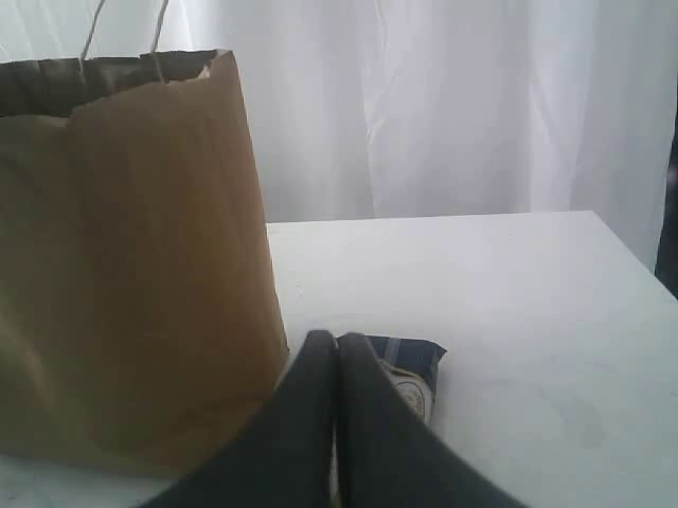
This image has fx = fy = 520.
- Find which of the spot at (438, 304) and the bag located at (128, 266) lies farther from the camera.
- The spot at (438, 304).
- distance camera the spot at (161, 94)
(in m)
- 0.261 meters.
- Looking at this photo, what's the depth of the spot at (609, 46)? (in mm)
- 671 millimeters.
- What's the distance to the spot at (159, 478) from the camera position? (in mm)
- 365 millimeters.
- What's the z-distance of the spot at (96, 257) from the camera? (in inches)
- 10.4 inches.
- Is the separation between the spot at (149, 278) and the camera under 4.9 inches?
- No.
